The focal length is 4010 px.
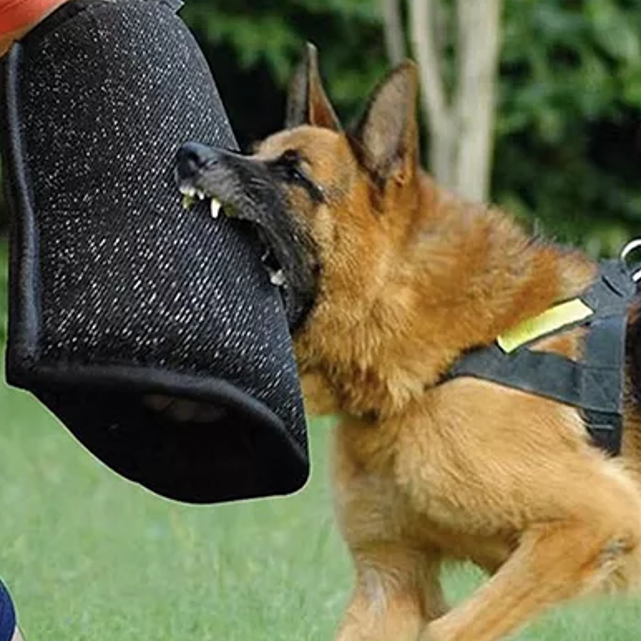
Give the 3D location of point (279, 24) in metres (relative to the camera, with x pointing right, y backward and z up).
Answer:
(-0.25, -25.10, 1.86)

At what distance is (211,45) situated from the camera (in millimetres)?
25531

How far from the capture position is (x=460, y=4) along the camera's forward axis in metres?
23.8

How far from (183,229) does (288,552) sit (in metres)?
6.64

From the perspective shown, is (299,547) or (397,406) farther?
(299,547)

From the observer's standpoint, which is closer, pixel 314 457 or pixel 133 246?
pixel 133 246

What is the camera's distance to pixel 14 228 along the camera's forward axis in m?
6.94

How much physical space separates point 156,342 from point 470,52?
16.9m

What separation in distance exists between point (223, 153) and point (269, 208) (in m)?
0.81

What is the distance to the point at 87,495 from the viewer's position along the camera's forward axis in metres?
15.5

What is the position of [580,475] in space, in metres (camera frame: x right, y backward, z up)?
(0.56, -8.60, -0.33)

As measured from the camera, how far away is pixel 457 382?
28.8 feet

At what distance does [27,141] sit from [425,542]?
2.15 meters

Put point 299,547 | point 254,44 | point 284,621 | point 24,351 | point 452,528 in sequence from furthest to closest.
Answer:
point 254,44 → point 299,547 → point 284,621 → point 452,528 → point 24,351

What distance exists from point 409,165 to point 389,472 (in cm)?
72

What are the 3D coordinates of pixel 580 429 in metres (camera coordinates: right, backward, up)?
(0.56, -8.70, -0.24)

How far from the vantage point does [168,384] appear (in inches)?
266

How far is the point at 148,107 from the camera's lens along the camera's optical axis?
7.13 metres

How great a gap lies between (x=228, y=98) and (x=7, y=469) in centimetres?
1008

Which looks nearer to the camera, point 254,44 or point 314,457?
point 314,457

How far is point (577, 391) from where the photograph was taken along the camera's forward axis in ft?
28.7

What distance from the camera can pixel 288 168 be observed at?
8805 millimetres

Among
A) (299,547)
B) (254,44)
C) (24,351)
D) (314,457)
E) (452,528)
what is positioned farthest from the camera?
(254,44)
